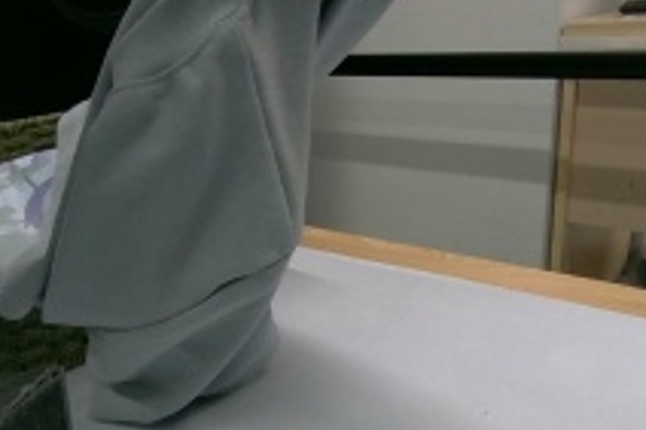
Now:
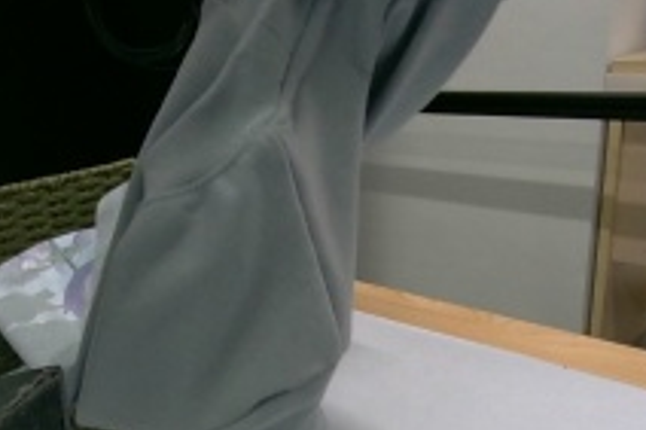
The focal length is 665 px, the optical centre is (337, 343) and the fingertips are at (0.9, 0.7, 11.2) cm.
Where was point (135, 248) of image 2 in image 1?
[106, 133]
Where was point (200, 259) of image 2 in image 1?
[166, 145]
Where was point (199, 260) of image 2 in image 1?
[165, 146]
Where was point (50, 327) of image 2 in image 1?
[11, 238]
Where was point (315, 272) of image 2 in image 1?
[271, 164]
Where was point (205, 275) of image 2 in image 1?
[171, 161]
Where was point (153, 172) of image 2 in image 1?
[122, 63]
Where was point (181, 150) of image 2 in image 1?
[149, 42]
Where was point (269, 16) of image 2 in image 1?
out of view
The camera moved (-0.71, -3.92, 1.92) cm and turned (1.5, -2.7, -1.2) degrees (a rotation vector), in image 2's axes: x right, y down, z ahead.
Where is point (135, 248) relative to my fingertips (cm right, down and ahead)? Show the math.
In image 1: (106, 133)
Lens distortion: small
Without the rotation = (106, 133) rotated by (-1.5, 2.7, 1.2) degrees = (146, 151)
Parallax in y = 151 - 248 = -97 px
Pixels from centre = 151 - 343 = -192 px
Depth = (focal length * move down - pixels from centre * move ahead) / parallax = (665 * (-3.92) - (-192) * 1.92) / (-97) = (-2606.8 - (-368.64)) / (-97) = -2238.16 / (-97) = 23.1 cm
Right of the camera = (x - centre x) * depth / focal length = (135 - 337) * 23.1 / 665 = -7.0 cm
Down from the camera = (y - centre y) * depth / focal length = (248 - 343) * 23.1 / 665 = -3.3 cm
Offset = (right, down, depth) - fingertips = (-7.0, -3.3, 23.1) - (0.9, 0.7, 11.2) = (-7.9, -4.0, 11.9) cm
Between the fingers? no
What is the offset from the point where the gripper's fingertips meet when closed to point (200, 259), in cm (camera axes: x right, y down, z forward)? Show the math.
In image 1: (166, 145)
Lens distortion: small
Without the rotation = (166, 145) rotated by (-1.5, 2.7, 1.2) degrees = (204, 163)
Parallax in y = 163 - 259 = -96 px
Pixels from centre = 163 - 343 = -180 px
Depth = (focal length * move down - pixels from centre * move ahead) / parallax = (665 * (-3.92) - (-180) * 1.92) / (-96) = (-2606.8 - (-345.6)) / (-96) = -2261.2 / (-96) = 23.6 cm
Right of the camera = (x - centre x) * depth / focal length = (200 - 337) * 23.6 / 665 = -4.9 cm
Down from the camera = (y - centre y) * depth / focal length = (259 - 343) * 23.6 / 665 = -3.0 cm
Offset = (right, down, depth) - fingertips = (-4.9, -3.0, 23.6) - (0.9, 0.7, 11.2) = (-5.8, -3.7, 12.4) cm
Between the fingers? no
